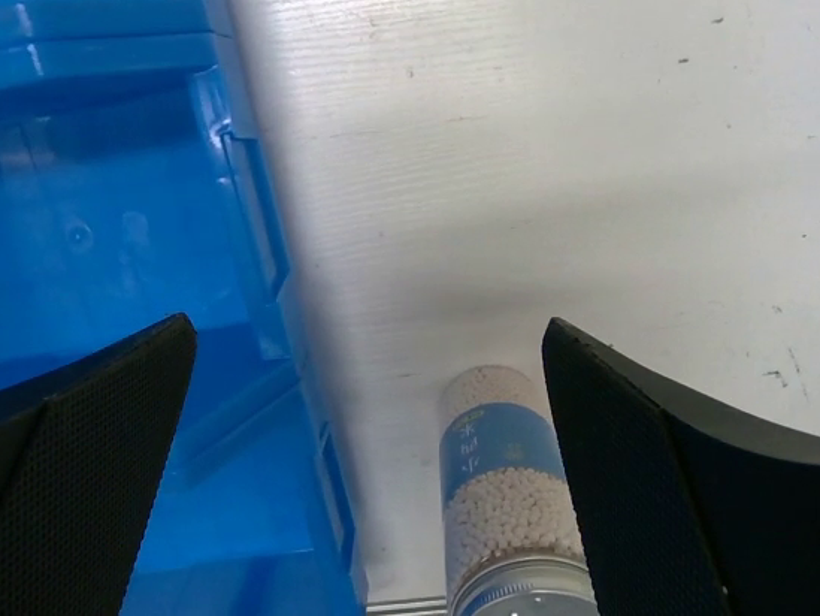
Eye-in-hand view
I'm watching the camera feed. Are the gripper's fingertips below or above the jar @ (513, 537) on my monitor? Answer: Above
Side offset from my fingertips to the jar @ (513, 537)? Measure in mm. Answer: Right by 48 millimeters
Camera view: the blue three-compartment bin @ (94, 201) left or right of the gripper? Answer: Left
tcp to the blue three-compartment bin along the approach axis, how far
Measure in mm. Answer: 133 millimeters
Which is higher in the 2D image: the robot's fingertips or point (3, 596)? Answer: The robot's fingertips
